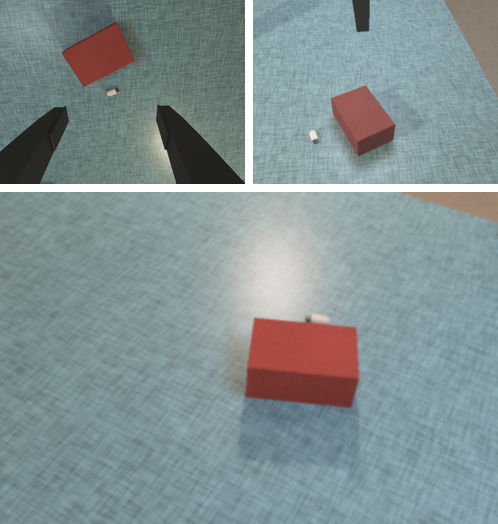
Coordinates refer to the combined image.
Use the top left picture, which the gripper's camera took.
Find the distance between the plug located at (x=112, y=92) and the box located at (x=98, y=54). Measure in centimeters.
It's about 9.8 cm.
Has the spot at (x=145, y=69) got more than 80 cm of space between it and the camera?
No
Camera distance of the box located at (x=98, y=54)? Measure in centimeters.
It's roughly 30.2 cm from the lens.
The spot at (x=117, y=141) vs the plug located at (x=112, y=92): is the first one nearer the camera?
No
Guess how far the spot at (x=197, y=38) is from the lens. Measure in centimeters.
35.0 cm or so.
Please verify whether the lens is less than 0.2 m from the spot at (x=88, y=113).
No
